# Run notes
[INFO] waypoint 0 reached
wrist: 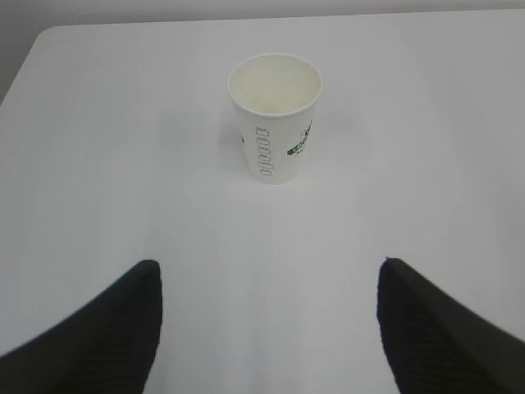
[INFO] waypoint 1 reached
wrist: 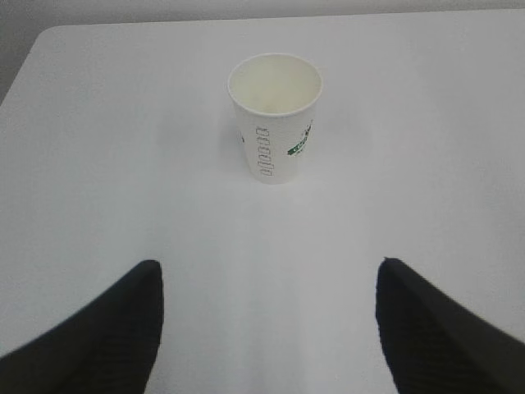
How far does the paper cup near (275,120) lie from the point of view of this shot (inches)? About 13.9 inches
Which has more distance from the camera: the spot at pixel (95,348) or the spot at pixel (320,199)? The spot at pixel (320,199)
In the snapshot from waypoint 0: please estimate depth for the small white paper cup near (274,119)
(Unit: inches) About 13.9 inches
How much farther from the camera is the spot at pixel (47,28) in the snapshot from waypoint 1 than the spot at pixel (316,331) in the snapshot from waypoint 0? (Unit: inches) 11.9 inches
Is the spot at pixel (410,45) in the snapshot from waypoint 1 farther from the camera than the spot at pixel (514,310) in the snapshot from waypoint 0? Yep
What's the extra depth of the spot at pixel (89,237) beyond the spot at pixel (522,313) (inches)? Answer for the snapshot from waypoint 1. About 2.3 inches
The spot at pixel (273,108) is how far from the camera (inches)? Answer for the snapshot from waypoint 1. About 16.9 inches
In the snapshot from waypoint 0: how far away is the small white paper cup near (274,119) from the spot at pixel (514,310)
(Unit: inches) About 10.3 inches
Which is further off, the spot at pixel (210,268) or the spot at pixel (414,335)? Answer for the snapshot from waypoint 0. The spot at pixel (210,268)
